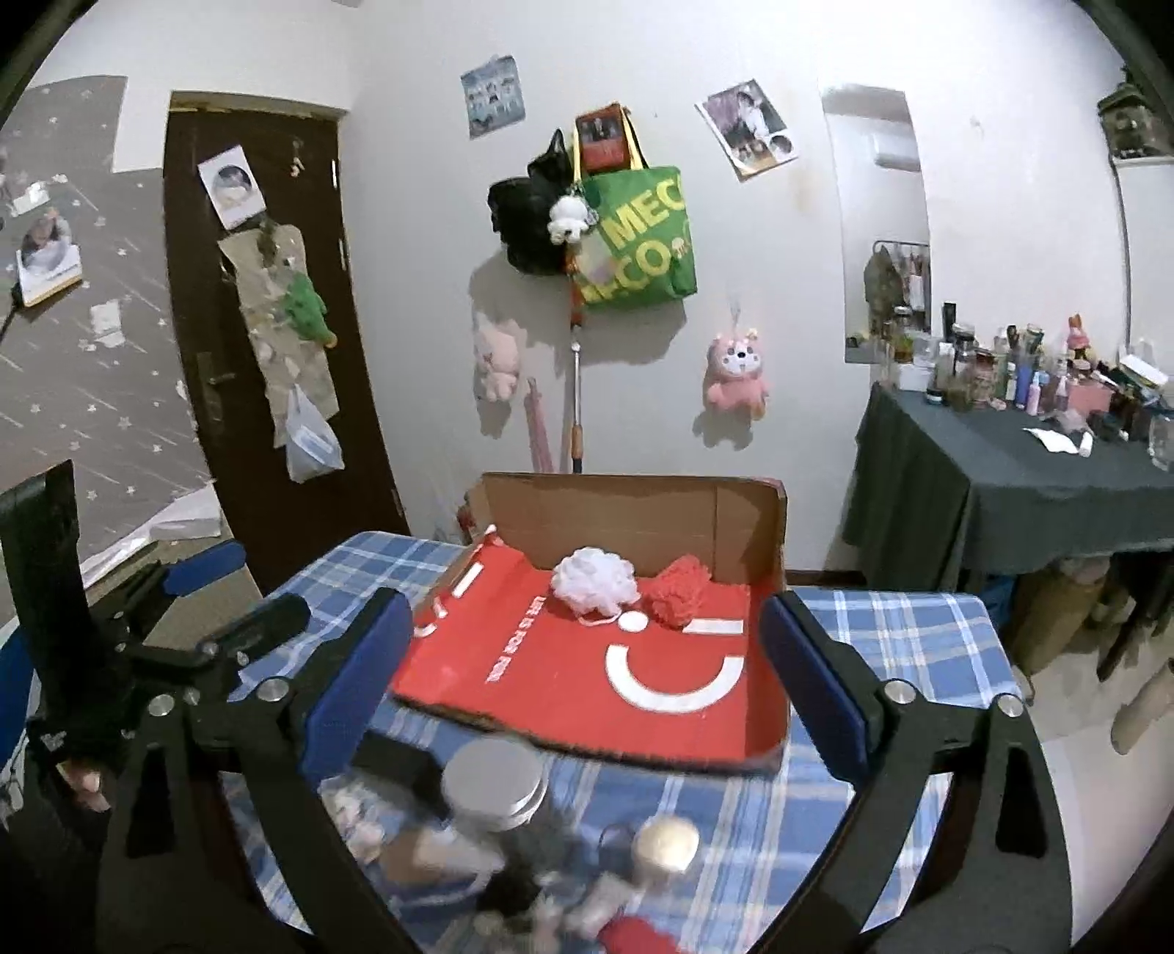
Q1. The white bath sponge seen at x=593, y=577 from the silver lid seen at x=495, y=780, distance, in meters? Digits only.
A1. 0.271

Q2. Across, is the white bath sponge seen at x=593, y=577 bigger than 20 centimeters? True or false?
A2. False.

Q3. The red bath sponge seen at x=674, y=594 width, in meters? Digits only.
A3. 0.080

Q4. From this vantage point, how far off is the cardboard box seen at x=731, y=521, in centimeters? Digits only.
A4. 47.3

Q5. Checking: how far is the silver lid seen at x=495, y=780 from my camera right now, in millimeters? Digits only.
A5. 197

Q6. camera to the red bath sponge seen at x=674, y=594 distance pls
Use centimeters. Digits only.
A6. 44.7

